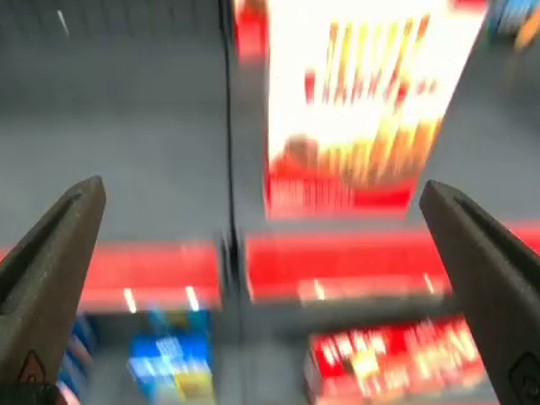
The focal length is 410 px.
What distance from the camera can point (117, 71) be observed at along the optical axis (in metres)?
0.421

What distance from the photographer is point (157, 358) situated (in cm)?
49.1

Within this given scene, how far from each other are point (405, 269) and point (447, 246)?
0.182 metres

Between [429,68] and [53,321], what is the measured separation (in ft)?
0.640

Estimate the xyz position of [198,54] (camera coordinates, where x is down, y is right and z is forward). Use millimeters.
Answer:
(-160, -78, 440)

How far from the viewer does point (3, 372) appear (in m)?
0.064

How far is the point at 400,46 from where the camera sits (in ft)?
0.644

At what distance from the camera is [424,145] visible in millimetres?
243

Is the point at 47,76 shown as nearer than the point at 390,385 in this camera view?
Yes

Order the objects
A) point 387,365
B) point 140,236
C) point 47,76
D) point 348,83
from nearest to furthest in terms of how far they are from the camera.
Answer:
point 348,83, point 140,236, point 47,76, point 387,365

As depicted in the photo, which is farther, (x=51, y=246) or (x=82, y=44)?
(x=82, y=44)

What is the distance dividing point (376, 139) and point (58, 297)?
193 millimetres

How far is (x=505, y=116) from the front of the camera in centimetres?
36.8

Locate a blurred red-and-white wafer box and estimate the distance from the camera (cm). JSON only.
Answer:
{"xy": [365, 96], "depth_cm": 21.6}

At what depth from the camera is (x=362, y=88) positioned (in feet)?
0.697

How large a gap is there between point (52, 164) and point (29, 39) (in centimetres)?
23.9

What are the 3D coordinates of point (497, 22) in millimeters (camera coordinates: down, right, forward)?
(-184, 230, 436)

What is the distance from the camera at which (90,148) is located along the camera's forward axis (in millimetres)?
340
